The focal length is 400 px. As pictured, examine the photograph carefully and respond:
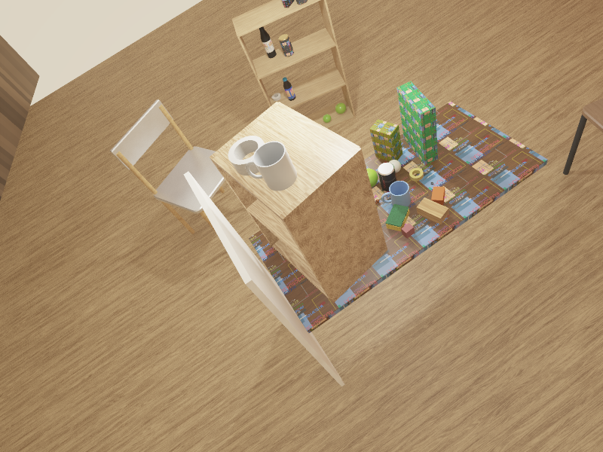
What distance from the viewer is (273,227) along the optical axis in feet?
4.47

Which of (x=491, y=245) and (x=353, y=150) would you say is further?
(x=491, y=245)

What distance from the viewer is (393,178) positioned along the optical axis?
1578 millimetres

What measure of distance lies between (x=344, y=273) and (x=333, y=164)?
0.46m

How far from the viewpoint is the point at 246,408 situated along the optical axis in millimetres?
2044

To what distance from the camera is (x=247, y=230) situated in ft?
8.88

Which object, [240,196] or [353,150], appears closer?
[353,150]

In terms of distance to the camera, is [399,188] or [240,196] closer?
[240,196]

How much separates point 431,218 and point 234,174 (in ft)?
2.52

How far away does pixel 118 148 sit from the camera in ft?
7.24

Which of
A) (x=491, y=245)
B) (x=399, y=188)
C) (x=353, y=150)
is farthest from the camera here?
(x=491, y=245)

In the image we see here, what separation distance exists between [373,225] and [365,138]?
5.417 ft

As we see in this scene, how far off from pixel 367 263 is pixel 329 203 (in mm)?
423

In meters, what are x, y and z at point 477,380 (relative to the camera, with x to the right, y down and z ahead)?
(0.791, 0.693, 1.802)

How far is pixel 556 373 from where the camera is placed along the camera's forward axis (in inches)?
67.96

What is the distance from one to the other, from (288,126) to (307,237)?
35.3cm

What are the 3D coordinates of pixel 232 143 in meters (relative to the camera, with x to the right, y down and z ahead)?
(-0.216, -0.259, 1.256)

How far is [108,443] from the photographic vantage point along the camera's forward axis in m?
2.17

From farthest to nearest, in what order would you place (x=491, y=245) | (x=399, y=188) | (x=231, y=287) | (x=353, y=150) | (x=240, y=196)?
(x=231, y=287), (x=491, y=245), (x=399, y=188), (x=240, y=196), (x=353, y=150)

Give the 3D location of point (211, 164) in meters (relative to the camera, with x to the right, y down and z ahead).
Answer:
(-0.556, -0.379, 2.477)

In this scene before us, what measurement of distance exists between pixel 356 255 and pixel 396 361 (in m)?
0.85

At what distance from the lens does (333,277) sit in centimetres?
135.0

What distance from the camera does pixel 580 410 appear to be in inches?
64.20
